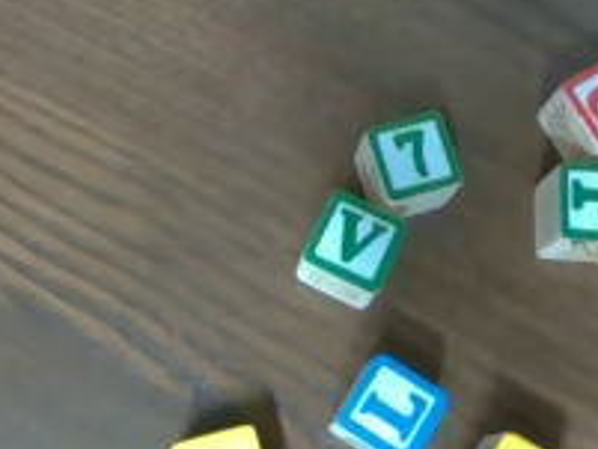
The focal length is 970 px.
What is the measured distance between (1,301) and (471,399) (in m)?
0.184

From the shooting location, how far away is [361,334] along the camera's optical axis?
373 mm

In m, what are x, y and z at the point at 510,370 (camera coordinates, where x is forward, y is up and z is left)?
(0.375, -0.056, -0.080)

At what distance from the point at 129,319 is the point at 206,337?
3.0cm

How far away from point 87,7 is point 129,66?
0.032 m

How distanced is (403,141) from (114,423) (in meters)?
0.150

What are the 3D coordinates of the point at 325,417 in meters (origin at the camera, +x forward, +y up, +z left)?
(0.364, -0.073, -0.009)

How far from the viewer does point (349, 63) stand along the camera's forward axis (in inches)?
15.88

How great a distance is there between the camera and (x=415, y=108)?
40.0cm

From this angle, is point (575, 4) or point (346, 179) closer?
point (346, 179)

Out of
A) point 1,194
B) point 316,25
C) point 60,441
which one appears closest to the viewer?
point 60,441

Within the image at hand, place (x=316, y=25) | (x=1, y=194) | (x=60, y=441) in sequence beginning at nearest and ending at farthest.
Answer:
(x=60, y=441)
(x=1, y=194)
(x=316, y=25)

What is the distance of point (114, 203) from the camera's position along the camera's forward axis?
1.243ft

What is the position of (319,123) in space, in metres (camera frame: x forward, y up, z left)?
(0.395, 0.040, -0.007)

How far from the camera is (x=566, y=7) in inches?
16.49

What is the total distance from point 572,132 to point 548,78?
36 millimetres

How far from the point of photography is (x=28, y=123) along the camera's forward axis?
0.385 m

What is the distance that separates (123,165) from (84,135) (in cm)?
2.0

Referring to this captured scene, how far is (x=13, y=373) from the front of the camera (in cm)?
35.8

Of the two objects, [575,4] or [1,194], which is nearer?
[1,194]

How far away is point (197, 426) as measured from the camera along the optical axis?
0.358 meters

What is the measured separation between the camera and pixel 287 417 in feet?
1.189
